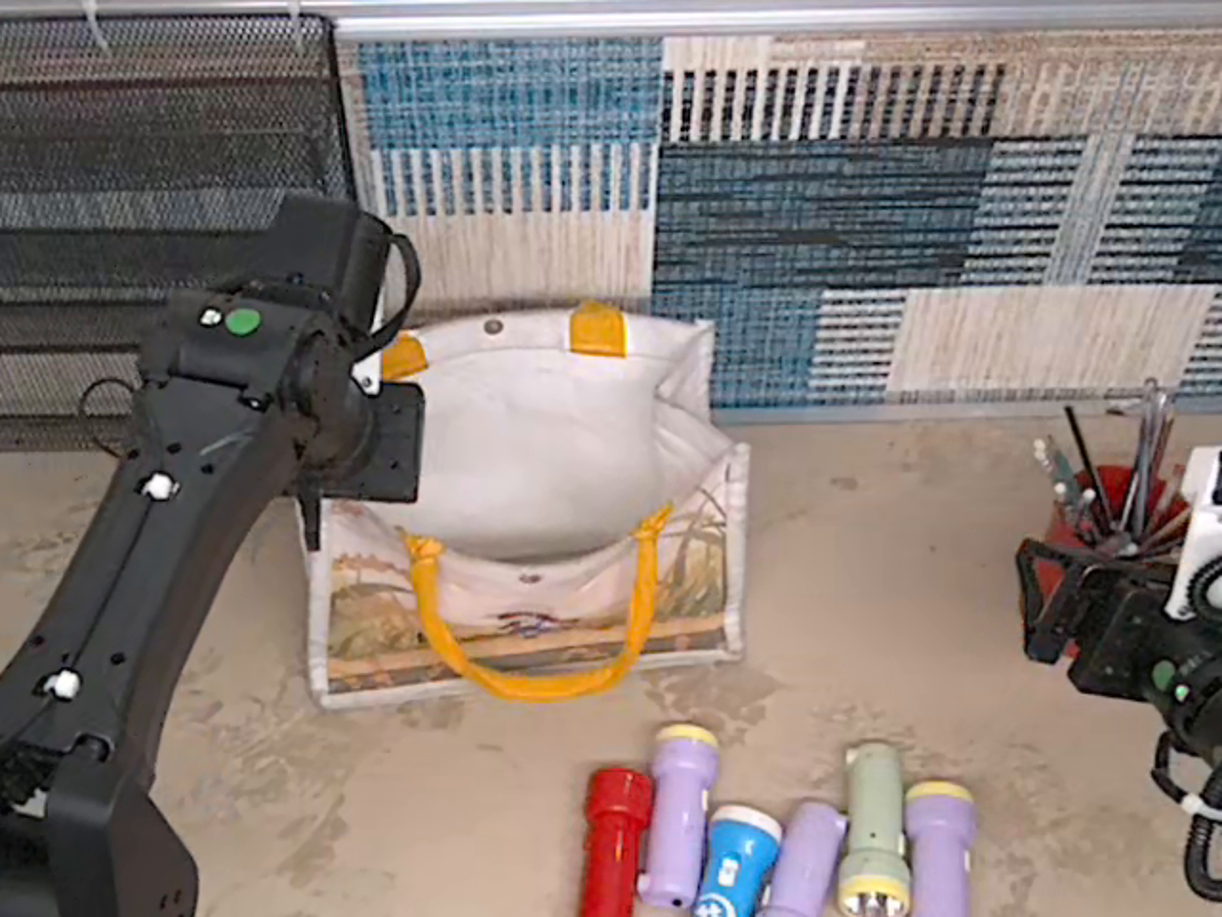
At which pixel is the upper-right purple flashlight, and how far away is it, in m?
(940, 815), 0.953 m
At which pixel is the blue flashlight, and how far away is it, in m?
(736, 876), 0.926 m
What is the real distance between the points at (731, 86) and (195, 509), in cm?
60.8
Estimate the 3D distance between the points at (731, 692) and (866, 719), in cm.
9.9
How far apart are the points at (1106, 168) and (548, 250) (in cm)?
43.1
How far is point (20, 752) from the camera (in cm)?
53.8
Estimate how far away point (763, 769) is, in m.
1.019
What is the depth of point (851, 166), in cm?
109.2
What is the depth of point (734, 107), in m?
1.050
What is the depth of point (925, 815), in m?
0.961
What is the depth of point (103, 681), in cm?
55.5
